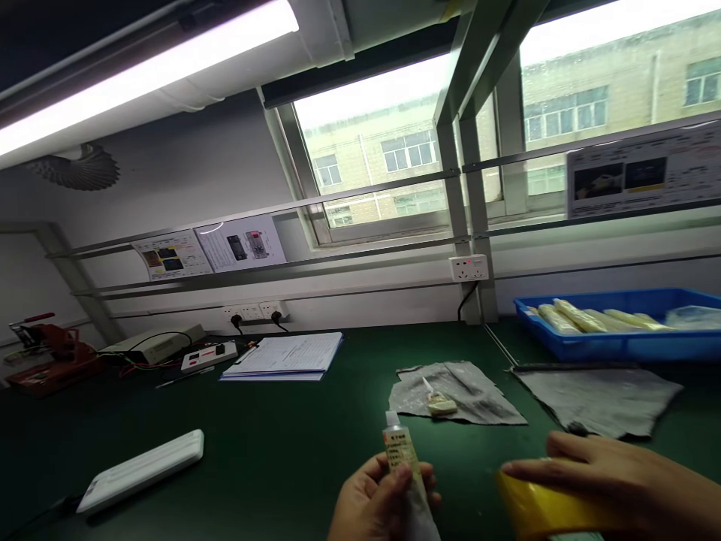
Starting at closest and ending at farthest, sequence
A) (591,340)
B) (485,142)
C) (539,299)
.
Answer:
(591,340), (539,299), (485,142)

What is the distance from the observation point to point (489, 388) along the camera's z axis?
43.7 centimetres

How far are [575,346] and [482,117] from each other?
2.691 ft

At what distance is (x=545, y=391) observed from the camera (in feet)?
1.380

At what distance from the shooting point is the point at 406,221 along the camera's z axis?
0.843m

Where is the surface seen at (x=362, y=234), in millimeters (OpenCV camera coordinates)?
(8, -168, 842)

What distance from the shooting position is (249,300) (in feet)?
2.979

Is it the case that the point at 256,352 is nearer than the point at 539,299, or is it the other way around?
the point at 539,299

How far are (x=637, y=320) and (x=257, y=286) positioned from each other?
106.9cm

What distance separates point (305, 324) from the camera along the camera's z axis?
0.899 m

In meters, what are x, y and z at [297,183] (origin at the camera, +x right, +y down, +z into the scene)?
(-0.213, -0.387, 0.796)

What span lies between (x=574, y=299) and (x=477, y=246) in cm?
31.2

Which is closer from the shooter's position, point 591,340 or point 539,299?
point 591,340

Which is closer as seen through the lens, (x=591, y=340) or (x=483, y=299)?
(x=591, y=340)

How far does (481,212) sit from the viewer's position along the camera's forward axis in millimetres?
618

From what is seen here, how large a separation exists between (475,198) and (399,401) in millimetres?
638

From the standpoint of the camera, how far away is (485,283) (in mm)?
664

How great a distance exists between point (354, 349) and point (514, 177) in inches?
39.61

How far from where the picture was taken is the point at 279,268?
2.647ft

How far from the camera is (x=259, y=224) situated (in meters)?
0.734

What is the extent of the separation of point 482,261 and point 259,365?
2.363 ft

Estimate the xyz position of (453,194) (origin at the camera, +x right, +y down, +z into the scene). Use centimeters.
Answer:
(23.7, -25.8, 60.8)

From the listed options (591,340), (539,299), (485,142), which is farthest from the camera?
(485,142)
